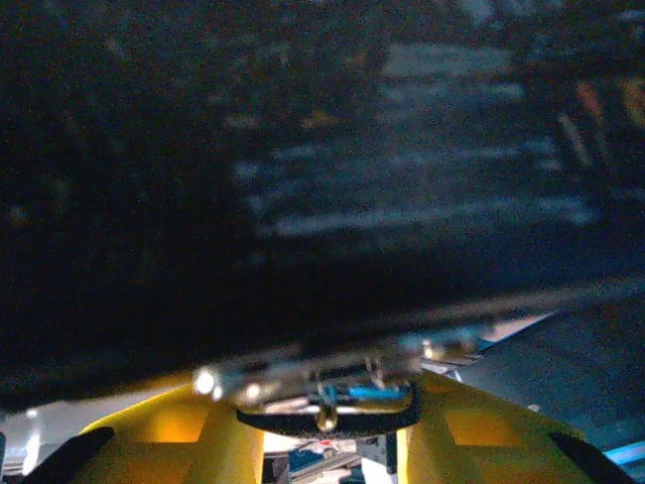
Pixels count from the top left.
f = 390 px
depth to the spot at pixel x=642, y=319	59cm.
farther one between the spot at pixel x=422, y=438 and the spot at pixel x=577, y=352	The spot at pixel x=577, y=352.
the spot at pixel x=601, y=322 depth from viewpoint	62cm.
